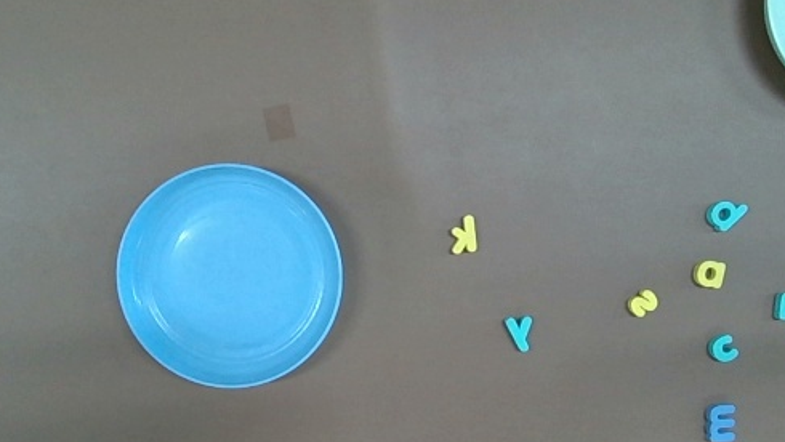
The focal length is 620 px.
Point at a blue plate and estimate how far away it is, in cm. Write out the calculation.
Pixel: (228, 263)
Edge pixels: (117, 275), (342, 275)
Apparent span = 342 - 117 = 225 px
True span: about 19.6 cm
Depth = focal length * true span / apparent span = 620 * 19.6 / 225 = 54.0 cm
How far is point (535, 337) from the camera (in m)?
0.577
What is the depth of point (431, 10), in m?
0.545
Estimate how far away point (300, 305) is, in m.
0.564
